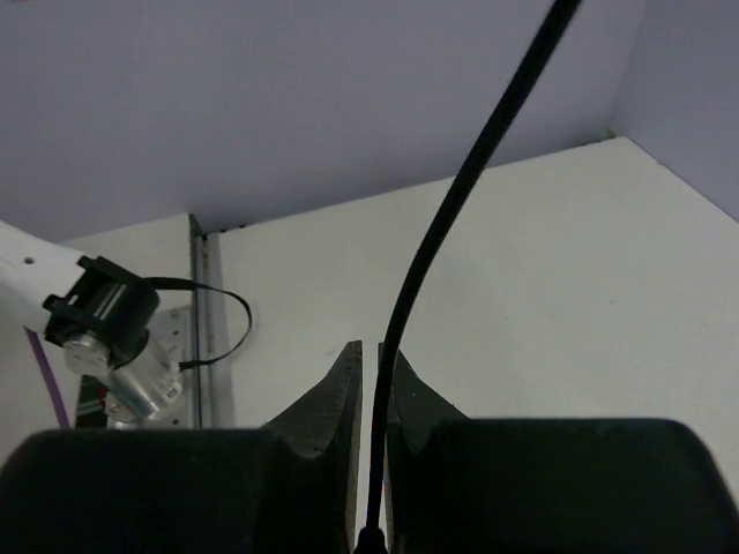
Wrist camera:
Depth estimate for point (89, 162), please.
Roughly 59.9 centimeters from the viewpoint.
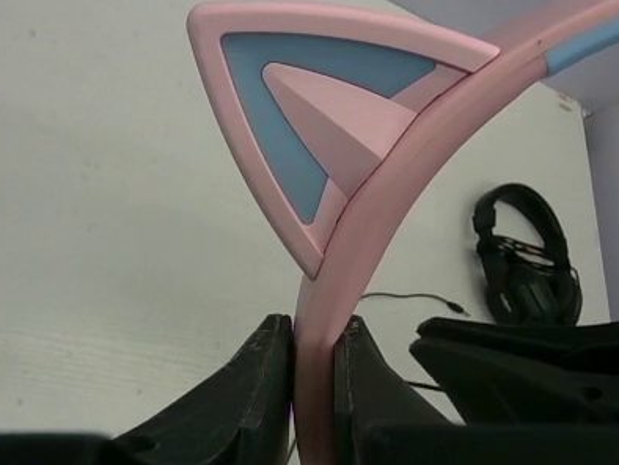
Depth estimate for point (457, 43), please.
Roughly 10.6 centimeters from the viewpoint.
